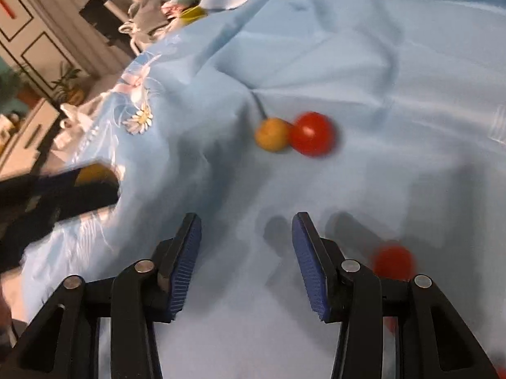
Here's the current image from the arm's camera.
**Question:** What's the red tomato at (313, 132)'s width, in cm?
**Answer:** 3.2 cm

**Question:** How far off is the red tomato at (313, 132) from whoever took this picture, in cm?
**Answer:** 16.7 cm

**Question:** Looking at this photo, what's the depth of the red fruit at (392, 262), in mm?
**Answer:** 104 mm

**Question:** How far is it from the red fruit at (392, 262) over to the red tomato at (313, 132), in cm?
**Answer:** 9.8 cm

